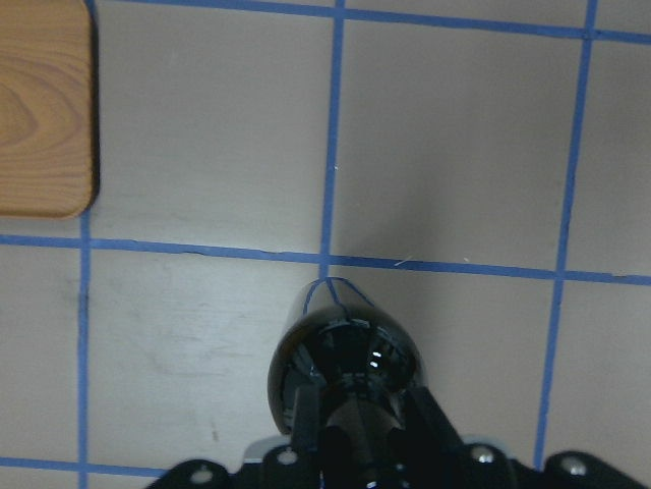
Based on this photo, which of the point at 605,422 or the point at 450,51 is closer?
the point at 450,51

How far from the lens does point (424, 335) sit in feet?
1.603

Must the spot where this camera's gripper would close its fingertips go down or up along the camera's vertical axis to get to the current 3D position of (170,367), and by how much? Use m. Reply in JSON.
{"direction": "down", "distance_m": 0.070}

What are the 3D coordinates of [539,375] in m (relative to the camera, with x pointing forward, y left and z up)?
(0.494, -0.220, -0.138)

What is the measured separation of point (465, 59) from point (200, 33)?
0.260m

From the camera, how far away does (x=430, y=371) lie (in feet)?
1.615

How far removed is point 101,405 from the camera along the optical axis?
0.493 meters

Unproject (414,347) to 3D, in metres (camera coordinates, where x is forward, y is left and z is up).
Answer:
(0.205, -0.037, -0.045)

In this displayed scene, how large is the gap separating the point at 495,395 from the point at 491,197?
0.684 feet

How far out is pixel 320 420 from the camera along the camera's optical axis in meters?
0.152

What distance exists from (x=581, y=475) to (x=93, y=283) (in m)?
0.481

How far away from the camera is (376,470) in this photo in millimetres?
119

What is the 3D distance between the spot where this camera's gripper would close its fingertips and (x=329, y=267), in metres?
0.323

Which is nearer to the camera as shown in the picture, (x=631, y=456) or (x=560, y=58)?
(x=560, y=58)

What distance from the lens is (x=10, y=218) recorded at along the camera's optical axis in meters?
0.473

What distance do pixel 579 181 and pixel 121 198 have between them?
1.514ft

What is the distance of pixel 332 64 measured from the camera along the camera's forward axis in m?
0.462

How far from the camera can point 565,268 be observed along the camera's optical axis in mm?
483

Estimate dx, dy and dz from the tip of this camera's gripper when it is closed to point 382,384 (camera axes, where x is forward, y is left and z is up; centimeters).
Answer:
(1.8, -0.8, 0.5)

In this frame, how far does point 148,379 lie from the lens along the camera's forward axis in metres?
0.491

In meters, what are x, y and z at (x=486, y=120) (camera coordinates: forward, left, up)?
(0.468, -0.156, 0.122)

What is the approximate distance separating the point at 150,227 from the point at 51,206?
3.89 inches

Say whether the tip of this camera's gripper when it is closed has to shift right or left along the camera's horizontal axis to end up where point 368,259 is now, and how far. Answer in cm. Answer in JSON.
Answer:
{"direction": "right", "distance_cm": 2.8}

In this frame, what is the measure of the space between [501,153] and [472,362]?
0.216 m

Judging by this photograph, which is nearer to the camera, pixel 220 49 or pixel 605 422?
pixel 220 49
